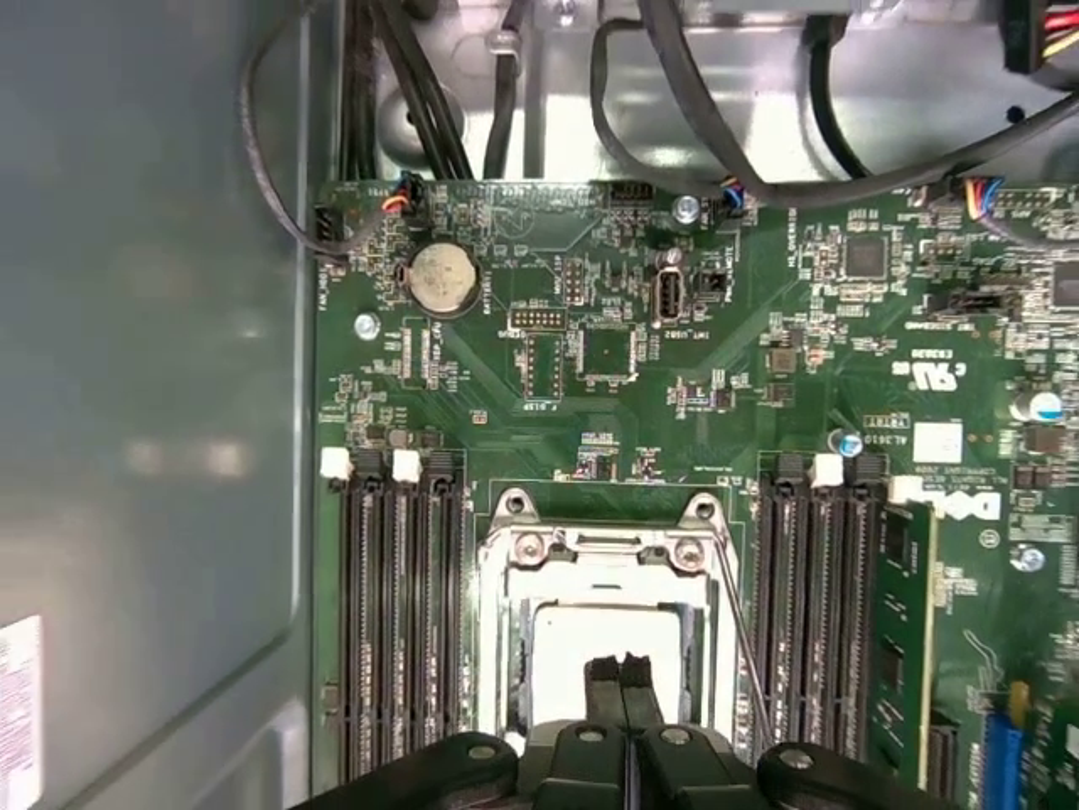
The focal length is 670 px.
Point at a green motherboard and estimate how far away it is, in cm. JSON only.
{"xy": [609, 350], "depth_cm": 19.7}
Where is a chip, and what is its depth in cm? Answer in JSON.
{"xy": [867, 252], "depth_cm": 19.1}
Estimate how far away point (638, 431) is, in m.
0.197
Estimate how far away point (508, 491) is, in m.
0.199
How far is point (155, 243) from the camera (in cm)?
13.1
